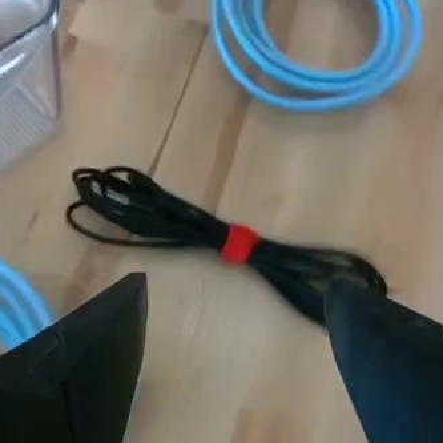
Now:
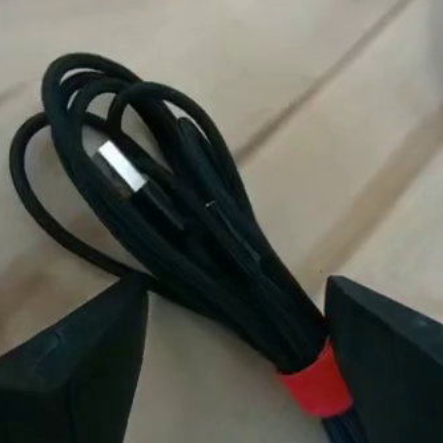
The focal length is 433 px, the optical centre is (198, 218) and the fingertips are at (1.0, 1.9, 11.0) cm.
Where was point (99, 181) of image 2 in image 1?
[111, 206]
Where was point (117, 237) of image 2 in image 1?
[123, 227]
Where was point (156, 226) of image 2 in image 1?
[140, 211]
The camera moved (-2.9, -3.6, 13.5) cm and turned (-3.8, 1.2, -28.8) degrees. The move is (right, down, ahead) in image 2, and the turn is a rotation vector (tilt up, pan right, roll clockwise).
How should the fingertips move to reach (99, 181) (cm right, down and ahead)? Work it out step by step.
Same point in image 1: (111, 206)
Lens distortion: small
With the camera's turn undone = (111, 206) rotated by (3.8, -1.2, 28.8) degrees = (125, 135)
Disparity in y = 135 − 181 = -46 px
Pixels from centre = 135 − 218 = -83 px
Depth = (focal length × move down − pixels from centre × move ahead) ÷ disparity = (433 × (-3.6) − (-83) × 13.5) ÷ (-46) = (-1558.8 − (-1120.5)) ÷ (-46) = -438.3 ÷ (-46) = 9.5 cm
Right of the camera = (x − centre x) × depth ÷ focal length = (99 − 198) × 9.5 ÷ 433 = -2.2 cm
Down from the camera = (y − centre y) × depth ÷ focal length = (181 − 218) × 9.5 ÷ 433 = -0.8 cm
Offset = (right, down, depth) − fingertips = (-2.2, -0.8, 9.5) − (1.0, 1.9, 11.0) = (-3.2, -2.7, -1.5) cm
Between the fingers? no
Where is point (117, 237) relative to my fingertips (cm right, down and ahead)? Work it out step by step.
Same point in image 1: (123, 227)
Lens distortion: small
With the camera's turn undone = (123, 227) rotated by (3.8, -1.2, 28.8) degrees = (126, 160)
Disparity in y = 160 − 237 = -77 px
Pixels from centre = 160 − 218 = -58 px
Depth = (focal length × move down − pixels from centre × move ahead) ÷ disparity = (433 × (-3.6) − (-58) × 13.5) ÷ (-77) = (-1558.8 − (-783)) ÷ (-77) = -775.8 ÷ (-77) = 10.1 cm
Right of the camera = (x − centre x) × depth ÷ focal length = (117 − 198) × 10.1 ÷ 433 = -1.9 cm
Down from the camera = (y − centre y) × depth ÷ focal length = (237 − 218) × 10.1 ÷ 433 = 0.4 cm
Offset = (right, down, depth) − fingertips = (-1.9, 0.4, 10.1) − (1.0, 1.9, 11.0) = (-2.9, -1.5, -0.9) cm
Between the fingers? maybe
